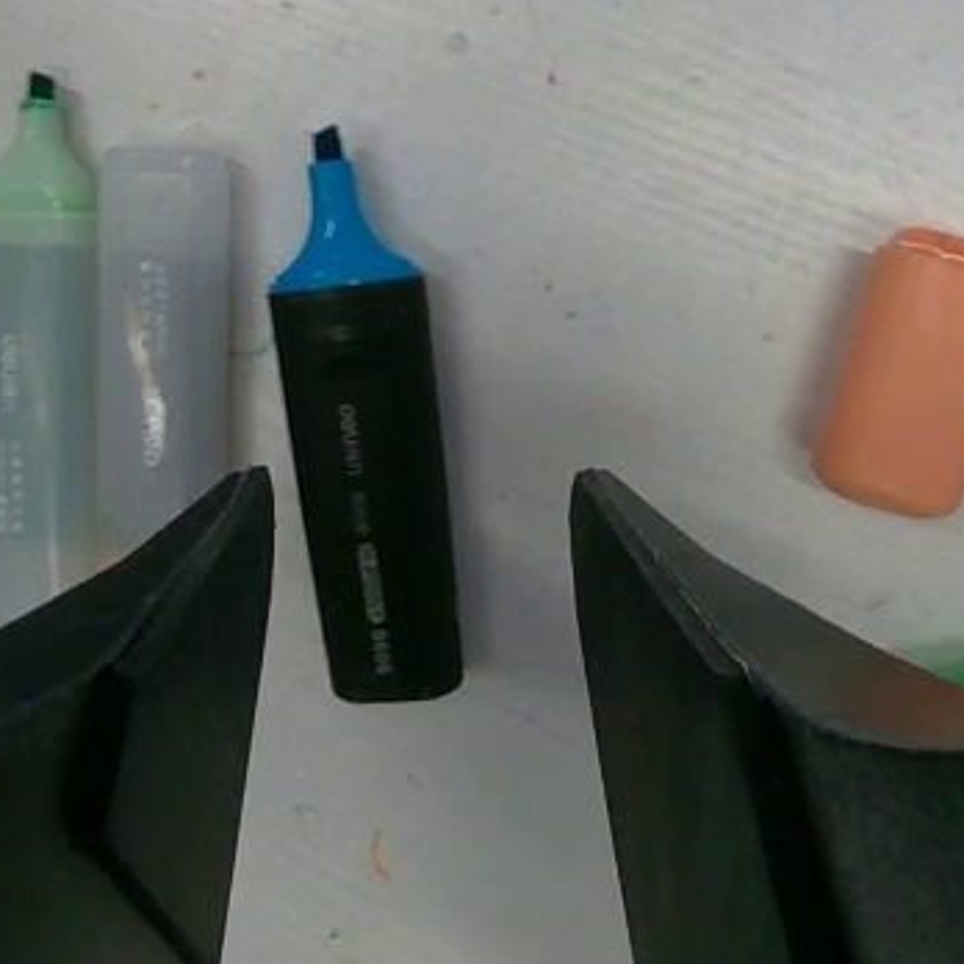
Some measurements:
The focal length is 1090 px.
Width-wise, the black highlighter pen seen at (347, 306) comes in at 2.5 cm.
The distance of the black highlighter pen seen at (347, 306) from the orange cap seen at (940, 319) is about 9.2 cm.
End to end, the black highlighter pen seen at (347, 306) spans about 9.8 cm.
